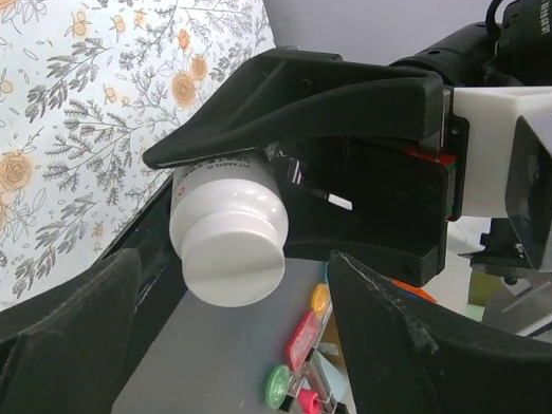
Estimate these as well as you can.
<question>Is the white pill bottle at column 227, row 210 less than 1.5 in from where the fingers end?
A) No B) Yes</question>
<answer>B)</answer>
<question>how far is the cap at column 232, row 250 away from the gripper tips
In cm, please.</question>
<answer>0.4 cm</answer>
